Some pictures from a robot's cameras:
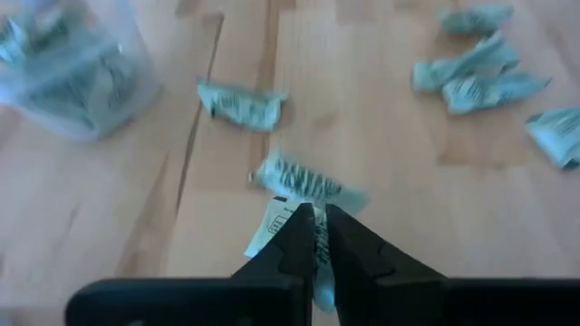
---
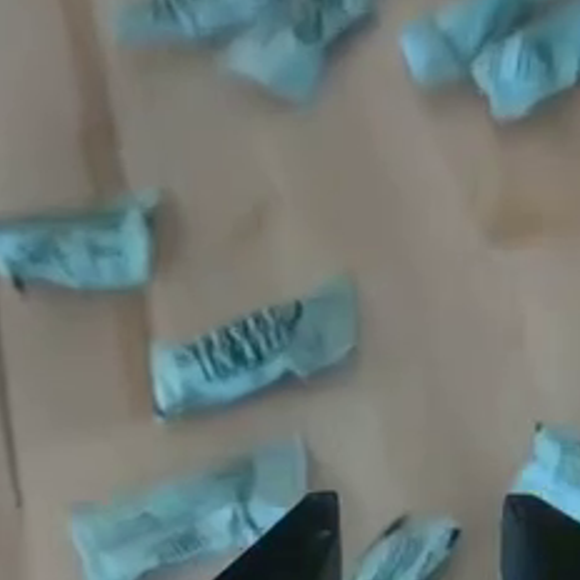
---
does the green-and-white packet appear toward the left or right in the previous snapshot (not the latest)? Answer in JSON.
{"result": "right"}
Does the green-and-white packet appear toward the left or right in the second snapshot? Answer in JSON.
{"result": "left"}
